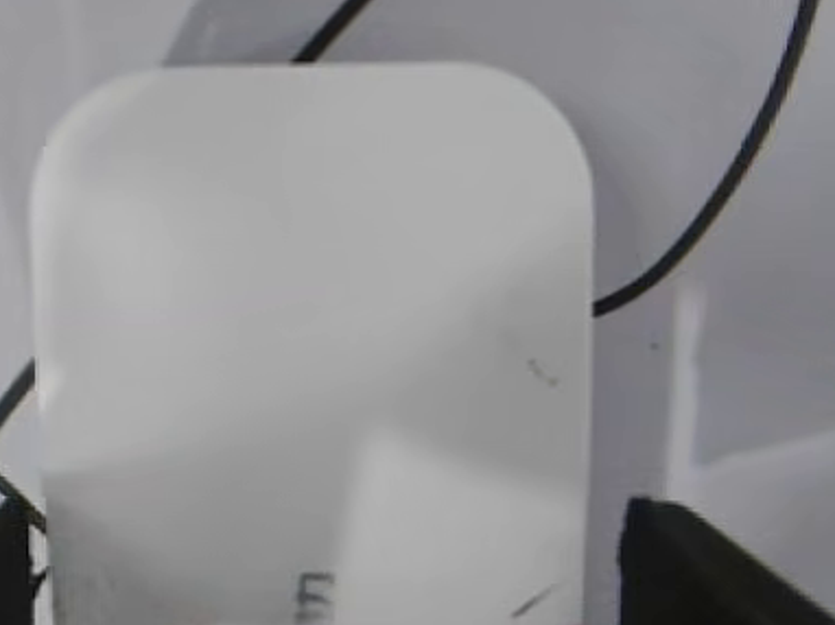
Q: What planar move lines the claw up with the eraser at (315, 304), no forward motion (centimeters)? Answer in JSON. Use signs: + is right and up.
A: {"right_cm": 0.0, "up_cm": 3.1}
